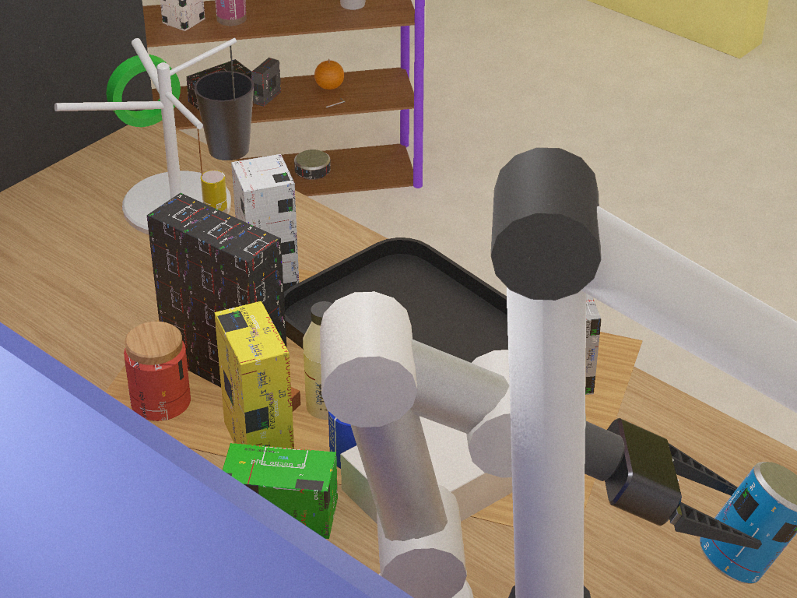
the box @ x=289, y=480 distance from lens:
1.77 m
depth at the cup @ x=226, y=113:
2.27 m
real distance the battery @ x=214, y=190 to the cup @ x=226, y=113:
0.16 m
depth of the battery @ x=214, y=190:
2.16 m
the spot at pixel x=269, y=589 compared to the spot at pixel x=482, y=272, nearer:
the spot at pixel x=269, y=589
